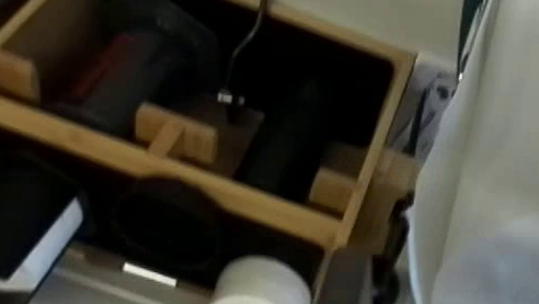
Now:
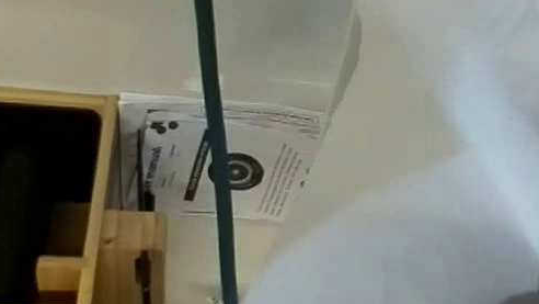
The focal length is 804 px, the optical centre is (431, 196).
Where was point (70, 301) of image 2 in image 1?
[337, 214]
